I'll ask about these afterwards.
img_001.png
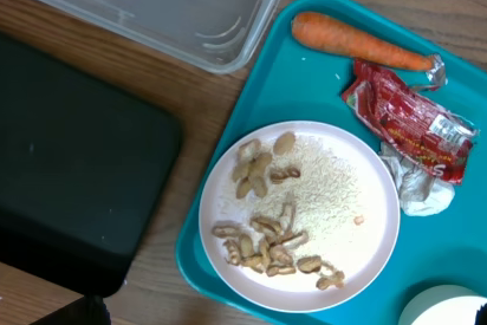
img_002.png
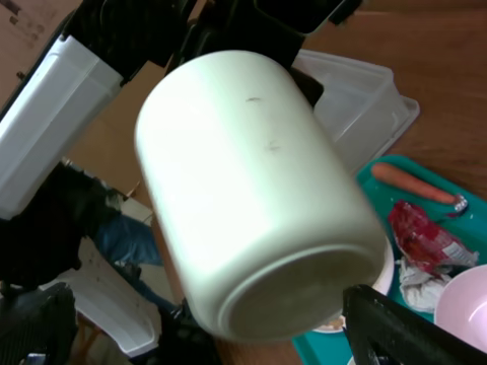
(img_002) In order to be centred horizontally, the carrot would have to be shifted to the left.
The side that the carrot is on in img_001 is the right.
